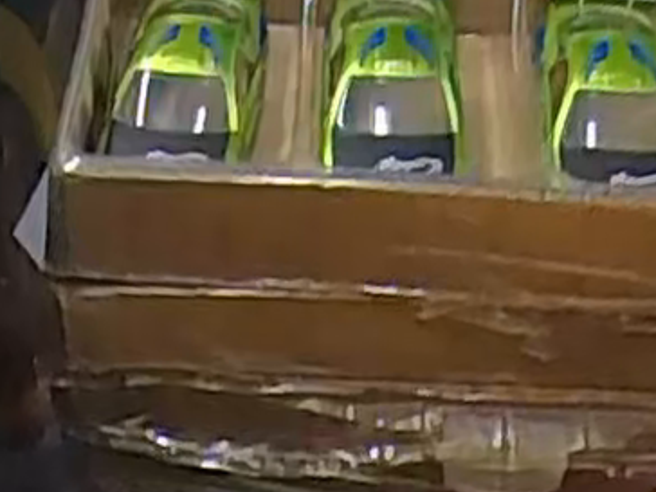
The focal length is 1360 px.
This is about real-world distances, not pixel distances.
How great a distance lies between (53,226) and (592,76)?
0.20 meters

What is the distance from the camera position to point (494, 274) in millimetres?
460

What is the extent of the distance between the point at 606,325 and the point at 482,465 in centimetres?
8.5

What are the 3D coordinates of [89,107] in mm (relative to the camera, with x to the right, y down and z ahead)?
(-86, -50, 484)

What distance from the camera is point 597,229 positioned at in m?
0.44

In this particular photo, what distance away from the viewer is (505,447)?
0.53 m

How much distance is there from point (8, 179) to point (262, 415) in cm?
63.5

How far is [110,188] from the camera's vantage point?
440mm

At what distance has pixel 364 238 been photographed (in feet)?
1.49

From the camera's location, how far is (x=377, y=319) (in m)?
0.48

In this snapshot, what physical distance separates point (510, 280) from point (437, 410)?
7.4 cm

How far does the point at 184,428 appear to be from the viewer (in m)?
0.53

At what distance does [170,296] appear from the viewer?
0.47 metres

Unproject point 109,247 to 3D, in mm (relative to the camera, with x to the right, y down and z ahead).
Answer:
(-74, 1, 458)

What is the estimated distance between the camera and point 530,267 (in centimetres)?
45.6

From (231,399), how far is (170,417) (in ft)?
0.09

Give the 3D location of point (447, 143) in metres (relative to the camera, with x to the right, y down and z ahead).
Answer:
(0.042, -0.036, 0.485)
